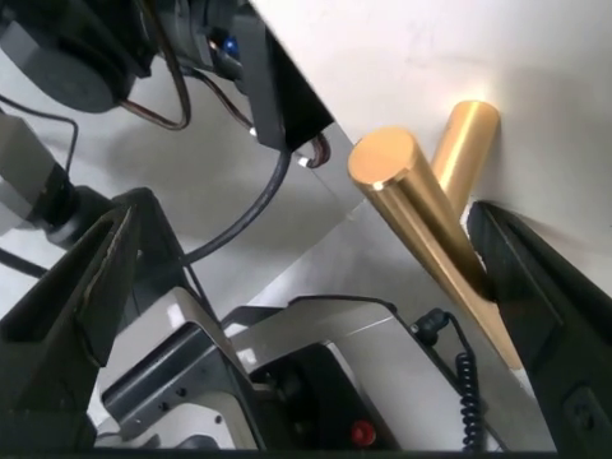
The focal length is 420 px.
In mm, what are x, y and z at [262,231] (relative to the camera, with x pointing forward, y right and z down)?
(854, -91, 4)

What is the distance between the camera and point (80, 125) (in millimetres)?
581

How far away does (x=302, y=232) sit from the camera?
894 millimetres

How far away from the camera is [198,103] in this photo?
614 millimetres

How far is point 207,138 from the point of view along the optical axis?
658 mm

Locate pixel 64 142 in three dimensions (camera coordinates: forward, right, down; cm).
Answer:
(58.7, -35.7, -12.9)

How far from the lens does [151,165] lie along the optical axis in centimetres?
65.6

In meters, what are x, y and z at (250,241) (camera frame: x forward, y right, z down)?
(0.863, -0.116, 0.025)

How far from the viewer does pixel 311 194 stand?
0.82m

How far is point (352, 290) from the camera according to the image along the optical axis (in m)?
0.90

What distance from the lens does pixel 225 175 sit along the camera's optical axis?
72.0 cm

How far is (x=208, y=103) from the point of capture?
0.62 meters
